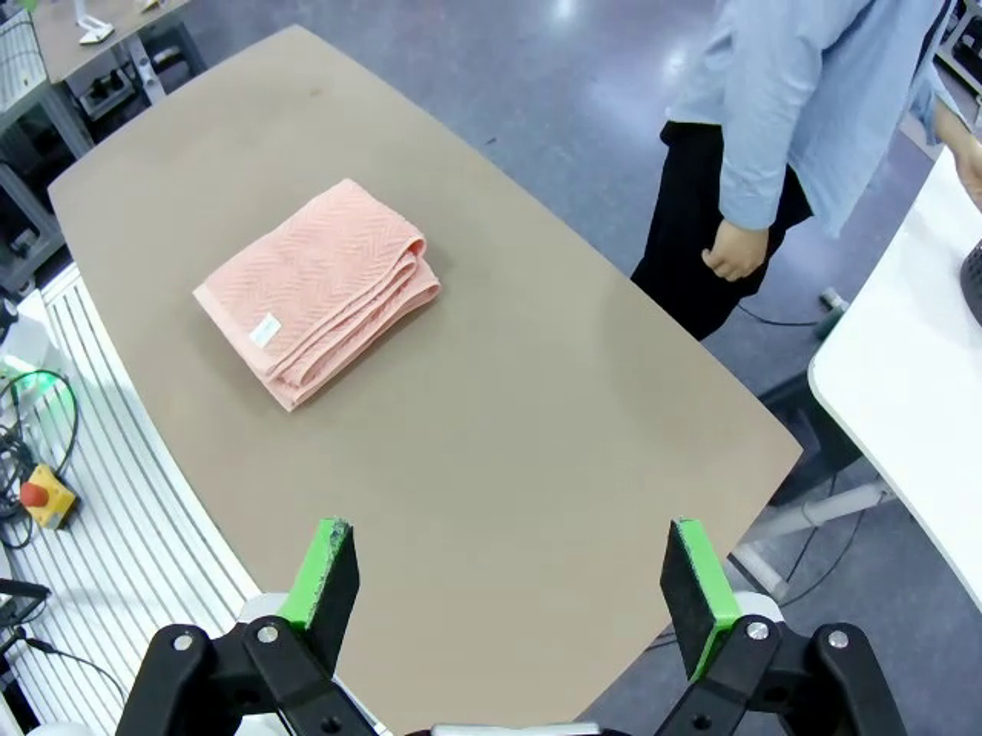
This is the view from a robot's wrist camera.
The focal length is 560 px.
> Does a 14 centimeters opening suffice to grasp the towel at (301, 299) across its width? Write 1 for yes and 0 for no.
0
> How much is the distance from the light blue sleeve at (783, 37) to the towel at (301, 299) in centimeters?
The vector from the light blue sleeve at (783, 37) to the towel at (301, 299) has a length of 62.9 centimeters.
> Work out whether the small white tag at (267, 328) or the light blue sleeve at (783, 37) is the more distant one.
Between the light blue sleeve at (783, 37) and the small white tag at (267, 328), the one that lies farther from the camera is the small white tag.
